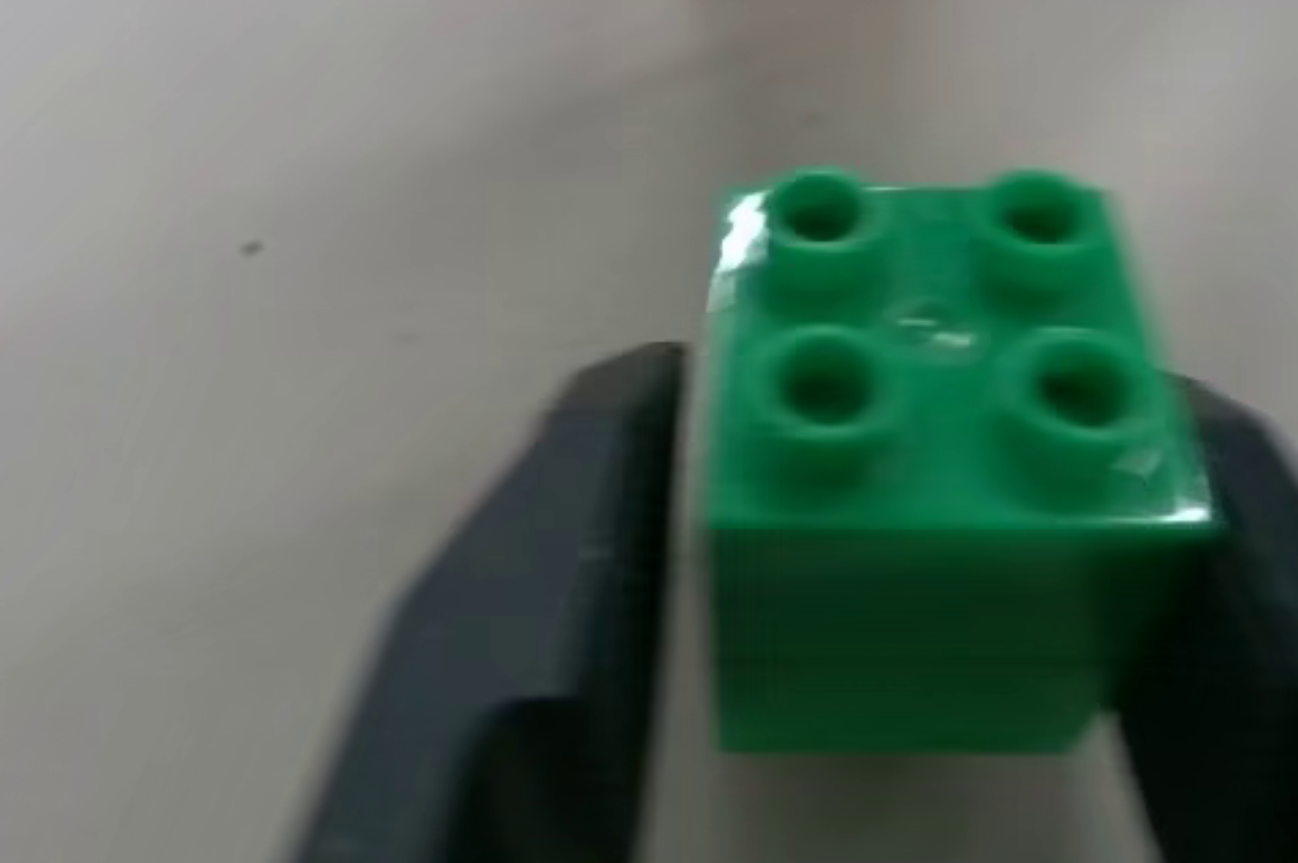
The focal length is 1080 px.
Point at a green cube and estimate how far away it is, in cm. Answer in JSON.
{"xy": [962, 508], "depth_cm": 6.9}
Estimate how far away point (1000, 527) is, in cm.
6.8
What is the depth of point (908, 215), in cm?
8.7
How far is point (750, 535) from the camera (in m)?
0.071
